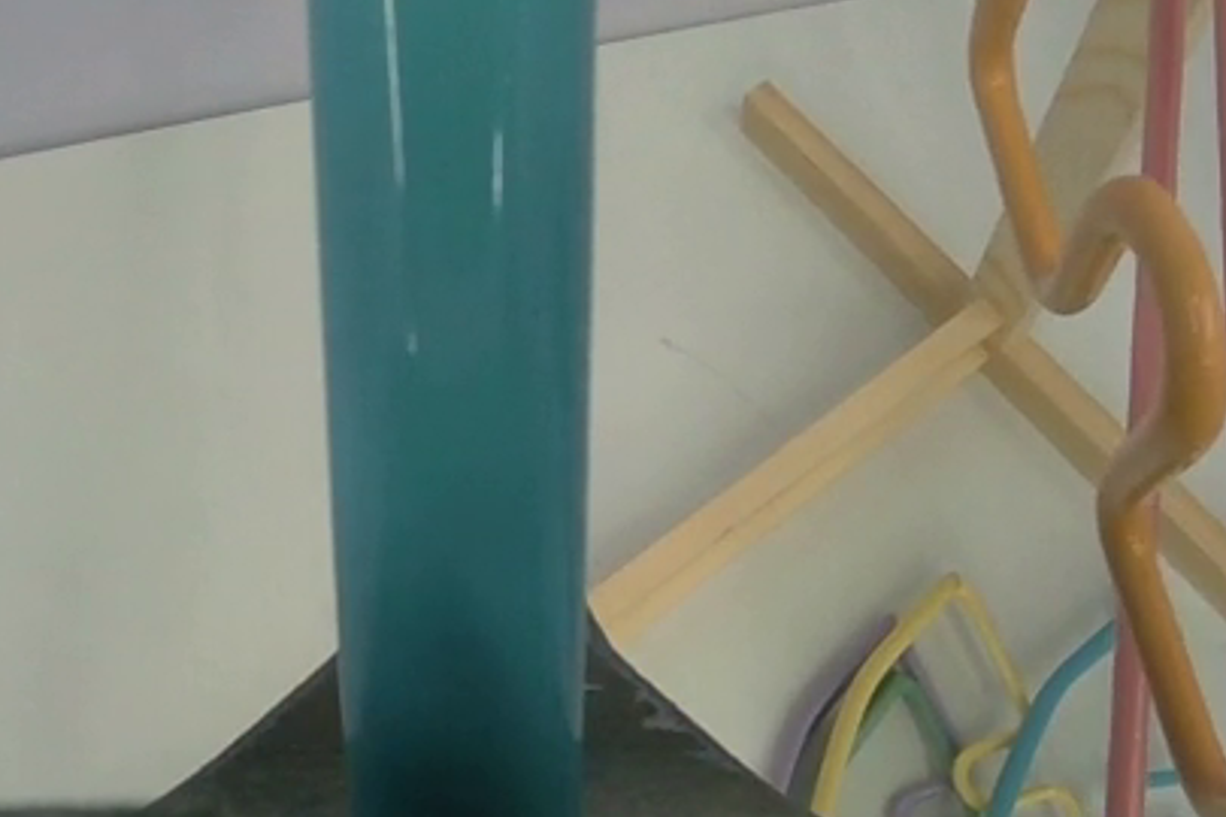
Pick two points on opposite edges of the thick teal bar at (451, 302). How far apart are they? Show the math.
True size ~ 1.3 cm
Opposite edges: (322, 302), (588, 302)
Size in the image = 588 - 322 = 266 px
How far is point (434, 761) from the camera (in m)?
0.068
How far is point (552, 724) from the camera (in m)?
0.070
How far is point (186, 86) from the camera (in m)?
0.570
